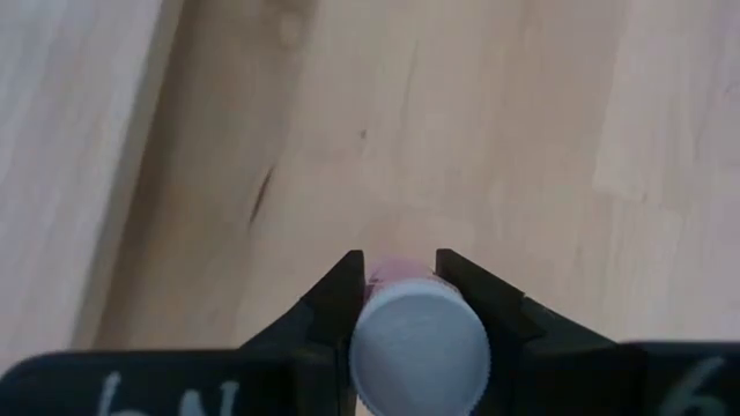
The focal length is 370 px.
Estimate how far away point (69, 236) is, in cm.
11.9
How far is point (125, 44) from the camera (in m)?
0.12
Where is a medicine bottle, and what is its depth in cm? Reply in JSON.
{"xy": [419, 339], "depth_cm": 6.6}
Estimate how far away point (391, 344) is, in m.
0.07
